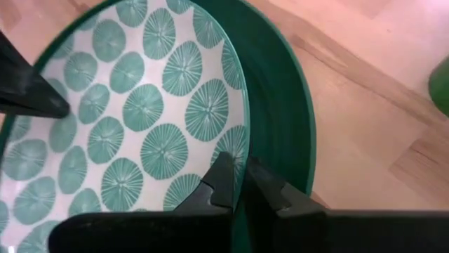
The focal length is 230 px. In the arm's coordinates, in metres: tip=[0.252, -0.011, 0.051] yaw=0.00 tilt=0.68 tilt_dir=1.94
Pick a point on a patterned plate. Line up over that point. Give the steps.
Patterned plate: at (126, 119)
Where the gripper would land: (262, 171)
Error right in the image ≈ -0.090 m
Error up in the image ≈ 0.035 m
Image right, in the arm's axes = (cos(yaw), sin(yaw)) = (cos(0.00), sin(0.00)) = (1.000, 0.000)
Image up, in the arm's axes = (-sin(yaw), cos(yaw)) = (0.000, 1.000)
Move = error right × image right + error up × image up = -0.090 × (1.000, 0.000) + 0.035 × (0.000, 1.000) = (-0.090, 0.035) m
Target = tip + move = (0.252, -0.011) + (-0.090, 0.035) = (0.162, 0.024) m
Distance to move = √((-0.090)² + 0.035²) = 0.097 m
Lined up before moving (within 0.02 m)? 0.097 ≥ 0.02, so no
